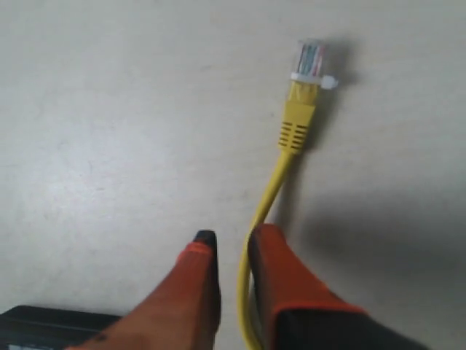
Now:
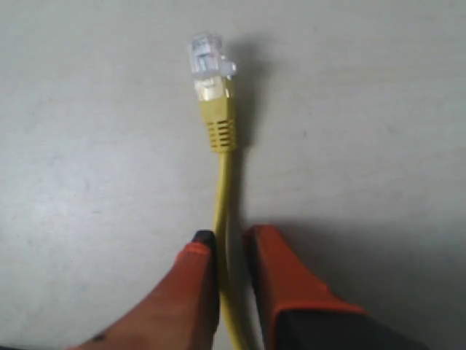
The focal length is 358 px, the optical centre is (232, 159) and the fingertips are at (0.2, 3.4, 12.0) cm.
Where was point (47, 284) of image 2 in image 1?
[63, 251]
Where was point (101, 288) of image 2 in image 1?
[108, 252]
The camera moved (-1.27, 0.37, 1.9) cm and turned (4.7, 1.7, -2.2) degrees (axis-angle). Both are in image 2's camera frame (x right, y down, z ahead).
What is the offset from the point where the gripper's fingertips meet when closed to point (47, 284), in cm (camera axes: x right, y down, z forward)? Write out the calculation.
Match in image 1: (63, 251)
Lens distortion: small
Corrected for the turn = (63, 251) rotated by (-4.7, -1.7, 2.2) degrees = (41, 278)
Shift in x = 41 − 47 = -6 px, too small to triangulate
Depth by eye ≈ 15.5 cm
Right of the camera ≈ -7.9 cm
Down from the camera ≈ 5.3 cm
Offset = (right, down, depth) − fingertips = (-7.9, 5.3, 15.5) − (0.2, 3.4, 12.0) = (-8.1, 1.9, 3.5) cm
Is that point where the fingertips would close? no
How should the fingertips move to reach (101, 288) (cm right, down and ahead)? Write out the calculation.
Match in image 1: (108, 252)
Lens distortion: small
Corrected for the turn = (108, 252) rotated by (-4.7, -1.7, 2.2) degrees = (89, 280)
Shift in x = 89 − 101 = -12 px
Pixels from centre = 89 − 232 = -143 px
Depth = (focal length × move right − pixels from centre × move ahead) ÷ shift = (358 × (-1.27) − (-143) × 1.9) ÷ (-12) = (-454.66 − (-271.7)) ÷ (-12) = -182.96 ÷ (-12) = 15.2 cm
Right of the camera = (x − centre x) × depth ÷ focal length = (101 − 232) × 15.2 ÷ 358 = -5.6 cm
Down from the camera = (y − centre y) × depth ÷ focal length = (288 − 159) × 15.2 ÷ 358 = 5.5 cm
Offset = (right, down, depth) − fingertips = (-5.6, 5.5, 15.2) − (0.2, 3.4, 12.0) = (-5.8, 2.1, 3.2) cm
Is that point where the fingertips would close? no
